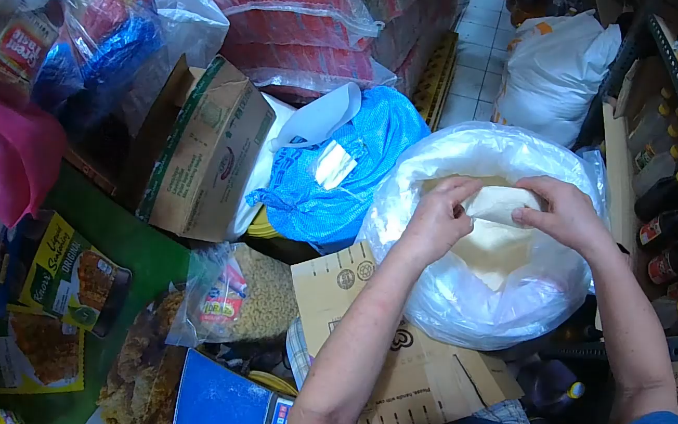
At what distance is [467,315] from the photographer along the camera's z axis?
15.53 inches

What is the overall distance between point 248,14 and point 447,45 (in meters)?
0.810

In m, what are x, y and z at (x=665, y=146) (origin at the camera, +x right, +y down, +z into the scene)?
(0.697, -0.153, 0.412)

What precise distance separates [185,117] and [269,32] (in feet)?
0.808

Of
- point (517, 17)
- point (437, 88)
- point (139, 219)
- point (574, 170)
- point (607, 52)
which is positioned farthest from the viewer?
point (517, 17)

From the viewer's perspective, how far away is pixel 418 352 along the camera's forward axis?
0.433 meters

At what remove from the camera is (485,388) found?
0.365 meters

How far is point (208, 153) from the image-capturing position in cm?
57.4

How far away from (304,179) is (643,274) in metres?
0.758

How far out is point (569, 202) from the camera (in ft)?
0.956

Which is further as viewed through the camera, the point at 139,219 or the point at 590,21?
the point at 590,21

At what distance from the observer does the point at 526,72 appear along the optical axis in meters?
0.743

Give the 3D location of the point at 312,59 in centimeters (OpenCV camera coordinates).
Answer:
(-7.3, -33.3, 65.3)

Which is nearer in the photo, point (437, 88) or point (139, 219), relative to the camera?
point (139, 219)

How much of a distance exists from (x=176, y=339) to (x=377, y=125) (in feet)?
1.999

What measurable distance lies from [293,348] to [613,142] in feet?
2.765

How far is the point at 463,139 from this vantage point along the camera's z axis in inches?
17.46

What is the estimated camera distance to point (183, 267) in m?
0.590

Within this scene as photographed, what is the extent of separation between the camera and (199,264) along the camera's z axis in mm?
618

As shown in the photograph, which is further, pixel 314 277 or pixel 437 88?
pixel 437 88

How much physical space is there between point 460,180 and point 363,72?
365 millimetres

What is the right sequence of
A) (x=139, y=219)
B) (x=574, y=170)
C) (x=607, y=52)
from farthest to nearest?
(x=607, y=52) > (x=139, y=219) > (x=574, y=170)

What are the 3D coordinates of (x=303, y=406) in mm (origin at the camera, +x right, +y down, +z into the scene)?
(-46, 194, 280)
